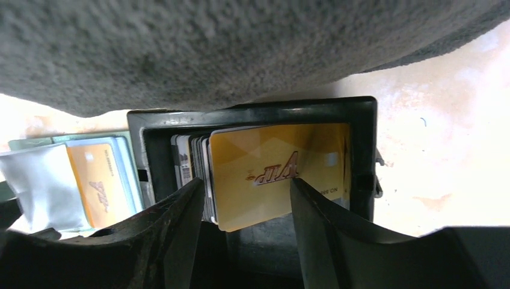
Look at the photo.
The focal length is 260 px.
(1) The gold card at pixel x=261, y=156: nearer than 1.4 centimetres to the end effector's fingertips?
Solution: No.
